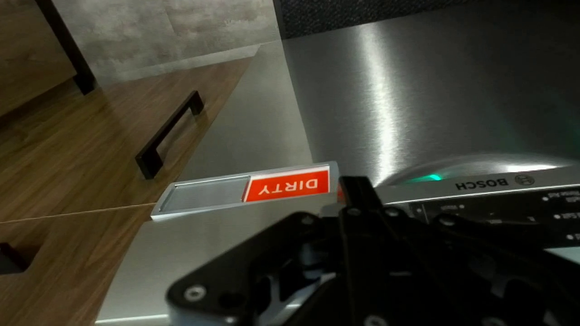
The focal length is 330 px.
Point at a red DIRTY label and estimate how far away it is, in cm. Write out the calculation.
Location: (292, 184)
Edge pixels: (246, 189), (329, 179)
Size in pixels = √((329 - 246)² + (189 - 179)²) = 84 px
True size ≈ 7.8 cm
Distance from the camera = focal length · true size / size in pixels = 330 · 7.8 / 84 = 30.6 cm
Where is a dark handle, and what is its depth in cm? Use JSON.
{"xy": [147, 159], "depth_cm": 41.8}
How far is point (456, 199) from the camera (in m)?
0.237
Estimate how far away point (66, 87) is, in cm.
88.6
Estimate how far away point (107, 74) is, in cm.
99.9
